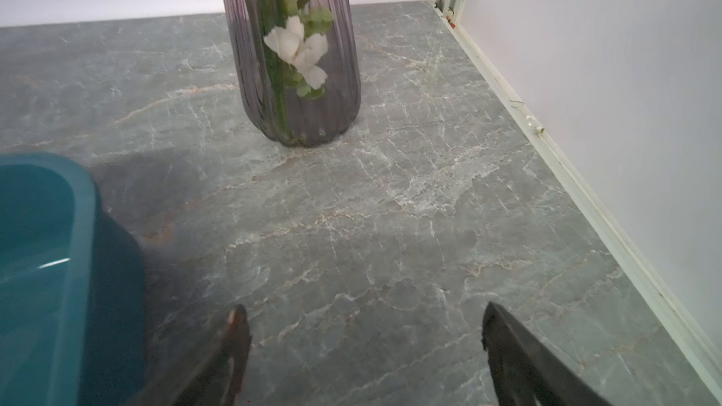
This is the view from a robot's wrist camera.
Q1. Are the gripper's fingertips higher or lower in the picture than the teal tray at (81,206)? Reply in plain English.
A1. The gripper's fingertips are lower in the picture.

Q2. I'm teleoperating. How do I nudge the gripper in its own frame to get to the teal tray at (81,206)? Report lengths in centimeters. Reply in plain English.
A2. Along the gripper's own axes, the teal tray at (81,206) is offset from the fingertips by 12.2 cm left, 2.3 cm up and 3.2 cm forward.

